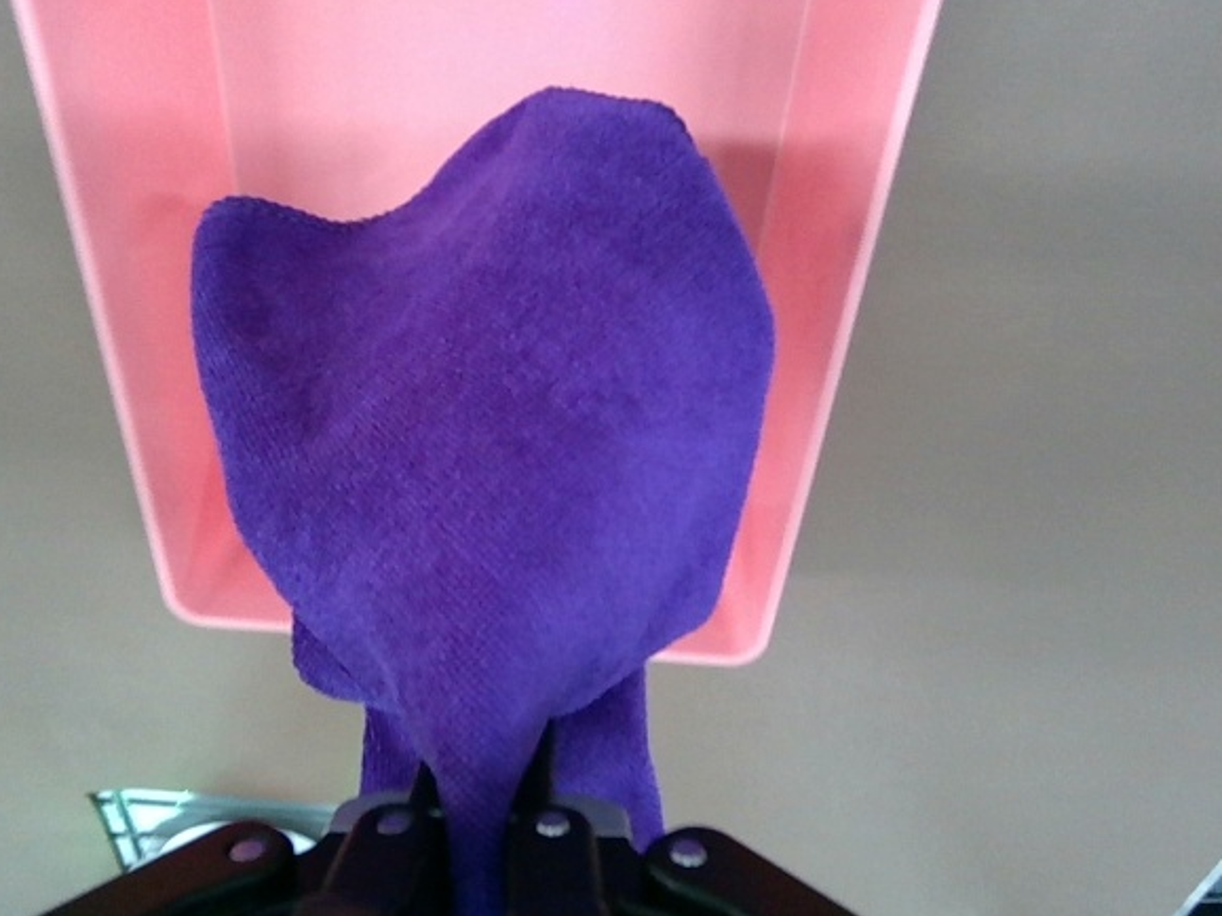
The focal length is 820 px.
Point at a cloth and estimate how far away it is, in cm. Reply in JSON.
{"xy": [486, 486], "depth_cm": 14.9}
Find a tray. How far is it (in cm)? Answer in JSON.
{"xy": [148, 378], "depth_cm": 28.8}
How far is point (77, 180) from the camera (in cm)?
23.9
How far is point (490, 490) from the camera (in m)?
0.15
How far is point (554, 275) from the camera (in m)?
0.16
